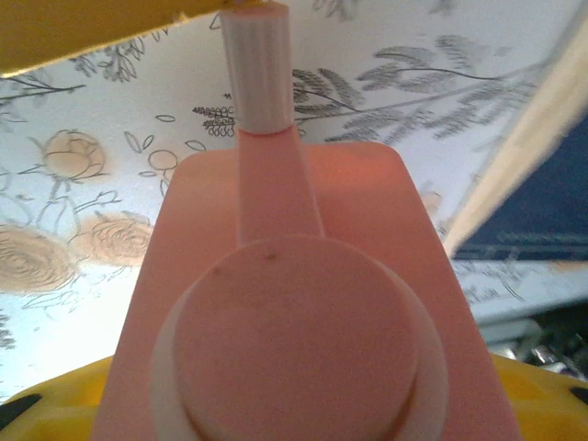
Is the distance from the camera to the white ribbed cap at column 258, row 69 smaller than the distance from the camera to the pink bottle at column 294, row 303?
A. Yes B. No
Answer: B. No
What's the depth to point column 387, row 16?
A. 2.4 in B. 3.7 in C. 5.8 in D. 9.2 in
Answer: B. 3.7 in
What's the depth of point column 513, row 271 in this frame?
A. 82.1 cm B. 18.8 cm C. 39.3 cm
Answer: B. 18.8 cm
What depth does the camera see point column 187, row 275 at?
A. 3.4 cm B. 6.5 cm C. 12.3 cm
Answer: B. 6.5 cm
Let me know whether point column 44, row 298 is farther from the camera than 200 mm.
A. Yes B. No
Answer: B. No
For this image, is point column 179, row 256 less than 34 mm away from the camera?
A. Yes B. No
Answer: B. No
